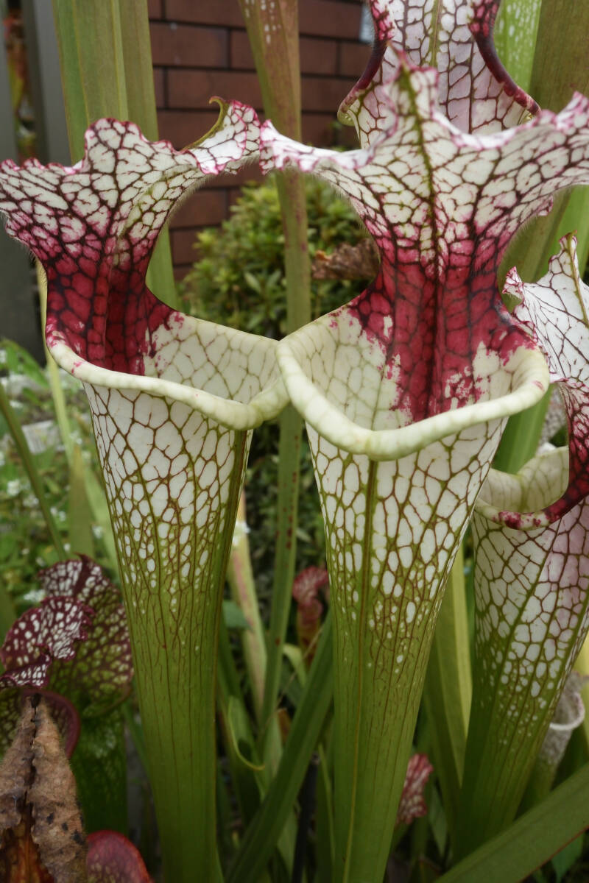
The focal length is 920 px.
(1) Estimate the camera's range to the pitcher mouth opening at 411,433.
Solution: 25.3 cm
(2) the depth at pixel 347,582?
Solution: 28.9 cm
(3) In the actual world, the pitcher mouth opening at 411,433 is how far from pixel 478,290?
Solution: 5.6 cm
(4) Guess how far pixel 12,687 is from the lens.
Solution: 33.8 cm
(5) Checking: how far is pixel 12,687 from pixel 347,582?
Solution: 13.8 cm
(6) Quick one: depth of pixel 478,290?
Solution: 27.9 cm
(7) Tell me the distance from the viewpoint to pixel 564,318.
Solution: 31.4 cm
